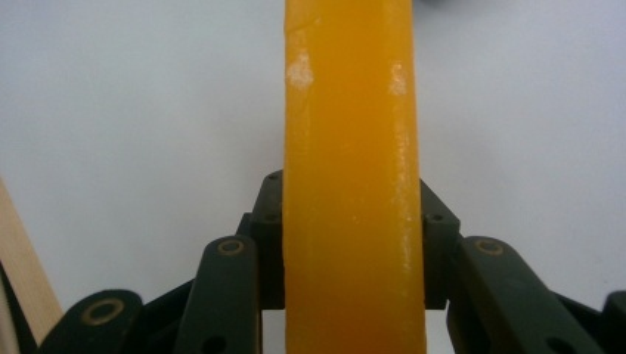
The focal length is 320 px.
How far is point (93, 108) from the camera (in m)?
0.193
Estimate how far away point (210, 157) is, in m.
0.190
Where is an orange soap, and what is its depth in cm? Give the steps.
Position in the image: (350, 196)
Opposite edges: (284, 179), (417, 174)
Size in pixels = sqrt((417 - 284)^2 + (179 - 174)^2) = 133 px
True size ≈ 3.0 cm
Distance from the camera = focal length * true size / size in pixels = 320 * 3.0 / 133 = 7.2 cm
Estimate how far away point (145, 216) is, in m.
0.184
